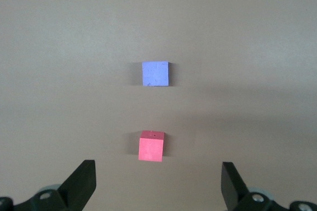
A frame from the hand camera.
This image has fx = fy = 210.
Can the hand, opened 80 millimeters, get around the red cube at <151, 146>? yes
